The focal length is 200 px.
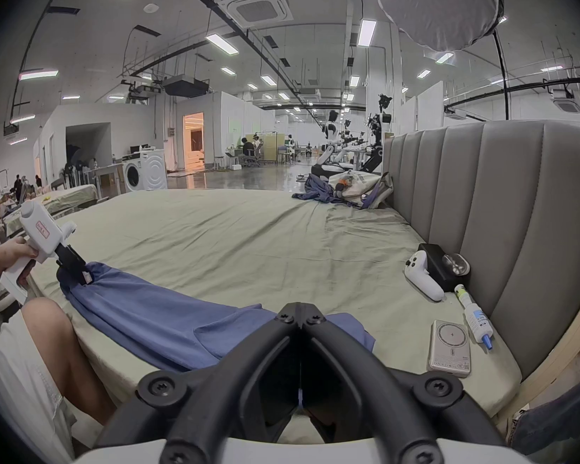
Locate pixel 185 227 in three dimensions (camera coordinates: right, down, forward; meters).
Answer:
(-0.365, -0.011, 0.642)

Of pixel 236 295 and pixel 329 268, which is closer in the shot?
pixel 236 295

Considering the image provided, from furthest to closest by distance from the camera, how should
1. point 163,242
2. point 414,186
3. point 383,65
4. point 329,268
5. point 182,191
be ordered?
point 383,65 > point 182,191 > point 414,186 > point 163,242 > point 329,268

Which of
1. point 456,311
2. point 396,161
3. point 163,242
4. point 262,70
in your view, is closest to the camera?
point 456,311

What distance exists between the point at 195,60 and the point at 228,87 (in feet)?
5.802

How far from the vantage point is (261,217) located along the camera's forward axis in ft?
2.433

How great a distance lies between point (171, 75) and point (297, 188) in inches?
270.66

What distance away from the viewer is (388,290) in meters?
0.347

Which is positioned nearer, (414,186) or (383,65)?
(414,186)

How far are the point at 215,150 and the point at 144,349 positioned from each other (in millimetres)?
7520

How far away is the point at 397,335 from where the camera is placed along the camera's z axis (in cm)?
24.8

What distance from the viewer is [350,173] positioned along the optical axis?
1022mm

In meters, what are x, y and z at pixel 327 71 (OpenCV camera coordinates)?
(1.352, -6.128, 5.930)

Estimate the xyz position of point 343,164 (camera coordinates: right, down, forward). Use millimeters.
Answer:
(1292, -1632, 4528)

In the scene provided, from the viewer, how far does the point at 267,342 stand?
7.6 centimetres

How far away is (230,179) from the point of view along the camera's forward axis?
4862mm

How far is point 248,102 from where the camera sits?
674.9 cm

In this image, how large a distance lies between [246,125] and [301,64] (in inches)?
129.13

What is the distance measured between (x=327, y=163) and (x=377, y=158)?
1.989 m

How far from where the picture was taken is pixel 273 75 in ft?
20.137

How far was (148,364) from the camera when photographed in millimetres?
190

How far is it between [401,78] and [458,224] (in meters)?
6.556

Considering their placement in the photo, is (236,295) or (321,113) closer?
(236,295)
